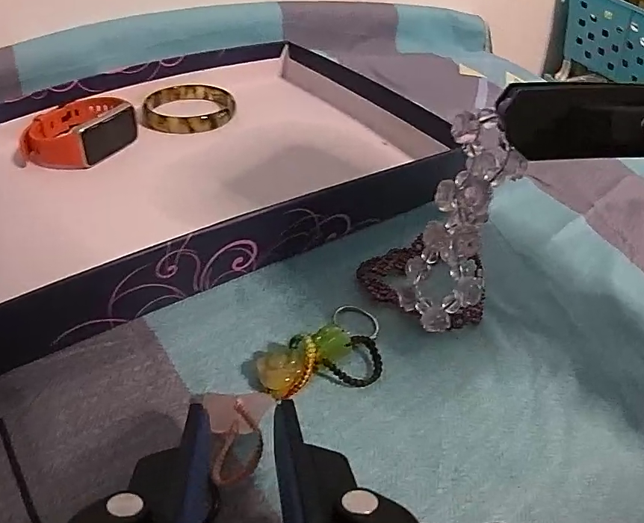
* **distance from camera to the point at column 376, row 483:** 12.8 cm
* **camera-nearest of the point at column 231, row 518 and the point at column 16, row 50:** the point at column 231, row 518
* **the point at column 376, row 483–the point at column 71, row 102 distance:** 27.6 cm
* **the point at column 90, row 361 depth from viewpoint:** 14.1 cm
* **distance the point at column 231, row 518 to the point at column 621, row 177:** 39.2 cm
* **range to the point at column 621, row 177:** 33.3 cm
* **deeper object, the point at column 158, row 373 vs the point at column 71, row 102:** the point at column 71, row 102
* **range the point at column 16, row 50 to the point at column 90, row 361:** 29.1 cm
